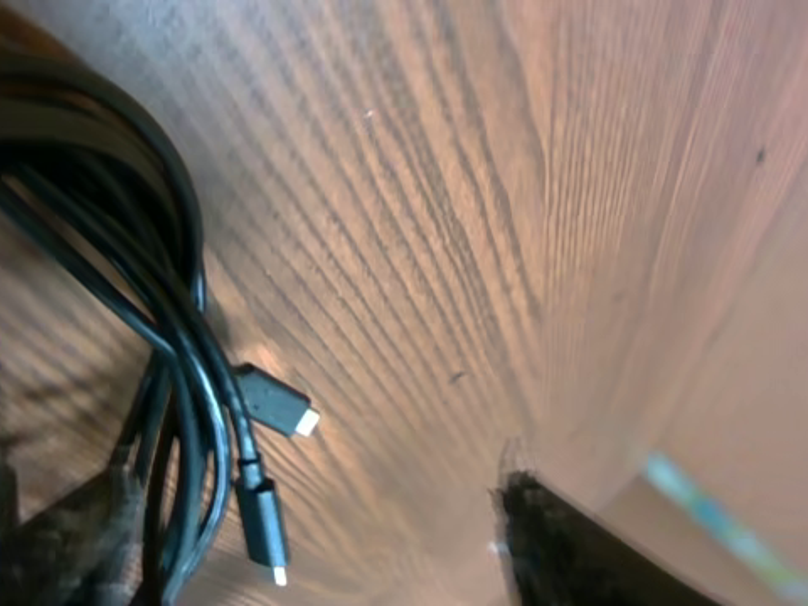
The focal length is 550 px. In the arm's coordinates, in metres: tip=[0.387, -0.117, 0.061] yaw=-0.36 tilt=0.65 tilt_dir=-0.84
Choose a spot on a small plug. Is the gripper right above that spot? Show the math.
Small plug: at (278, 404)
Spot straight below the gripper: (200, 328)
Offset right in the image ~ 0.027 m
Offset up in the image ~ -0.067 m
Image right, in the arm's axes = (cos(yaw), sin(yaw)) = (cos(-0.36), sin(-0.36)) = (0.936, -0.352)
Image up, in the arm's axes = (-sin(yaw), cos(yaw)) = (0.352, 0.936)
Move = offset right * image right + offset up * image up = 0.027 * (0.936, -0.352) + (-0.067) * (0.352, 0.936) = (0.002, -0.072) m
Goal = tip + move = (0.387, -0.117) + (0.002, -0.072) = (0.389, -0.189) m
Length of the move = sqrt(0.002**2 + (-0.072)**2) = 0.072 m
Lined up (within 0.02 m)? 0.072 >= 0.02, so no
